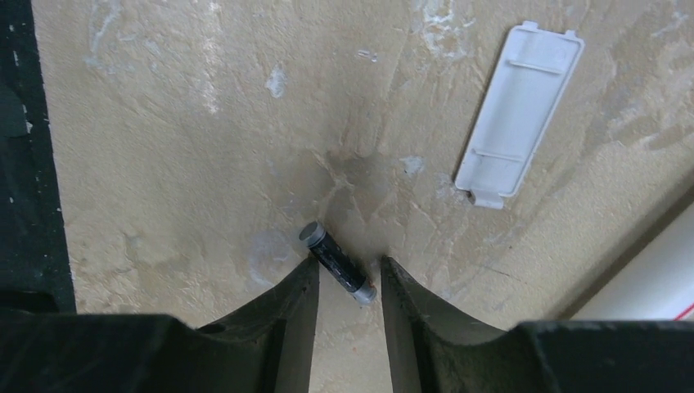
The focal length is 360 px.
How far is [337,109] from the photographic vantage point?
117mm

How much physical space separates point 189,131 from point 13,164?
68mm

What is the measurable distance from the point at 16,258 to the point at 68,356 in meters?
0.170

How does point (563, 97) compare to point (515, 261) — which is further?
point (515, 261)

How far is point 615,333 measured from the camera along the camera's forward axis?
0.106 feet

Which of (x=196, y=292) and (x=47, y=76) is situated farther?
(x=196, y=292)

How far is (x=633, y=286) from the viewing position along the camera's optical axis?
137 mm

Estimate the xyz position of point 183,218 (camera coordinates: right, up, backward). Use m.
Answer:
(-0.066, -0.007, -0.139)

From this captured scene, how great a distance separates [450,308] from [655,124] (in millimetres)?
101

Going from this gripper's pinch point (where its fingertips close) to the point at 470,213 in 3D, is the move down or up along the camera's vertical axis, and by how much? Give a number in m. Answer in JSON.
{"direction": "up", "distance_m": 0.021}

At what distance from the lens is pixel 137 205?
0.444 ft

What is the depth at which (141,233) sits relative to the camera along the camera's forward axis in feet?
0.466

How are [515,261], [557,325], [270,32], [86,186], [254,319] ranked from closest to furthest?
[557,325] < [254,319] < [270,32] < [86,186] < [515,261]

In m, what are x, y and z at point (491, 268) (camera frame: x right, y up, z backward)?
(0.060, -0.029, -0.153)

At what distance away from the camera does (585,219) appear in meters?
0.141

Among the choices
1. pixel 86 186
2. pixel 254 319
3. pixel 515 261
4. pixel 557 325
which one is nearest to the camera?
pixel 557 325

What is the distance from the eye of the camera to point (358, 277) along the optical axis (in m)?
0.149

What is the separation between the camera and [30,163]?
0.127 m

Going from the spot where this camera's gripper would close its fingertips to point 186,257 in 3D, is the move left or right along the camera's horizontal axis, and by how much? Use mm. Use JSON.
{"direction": "left", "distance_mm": 68}

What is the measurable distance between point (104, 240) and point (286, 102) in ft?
0.319

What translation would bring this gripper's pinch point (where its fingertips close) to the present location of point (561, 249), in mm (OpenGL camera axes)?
(89, 6, 0)

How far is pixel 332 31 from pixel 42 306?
0.182m

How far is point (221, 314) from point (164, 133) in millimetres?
89

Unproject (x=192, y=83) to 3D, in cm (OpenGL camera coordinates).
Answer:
(-5.1, 3.7, -11.2)

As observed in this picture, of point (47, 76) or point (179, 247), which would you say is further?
point (179, 247)

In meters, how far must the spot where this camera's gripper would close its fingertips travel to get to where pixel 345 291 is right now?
0.018

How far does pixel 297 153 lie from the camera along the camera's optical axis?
125 millimetres
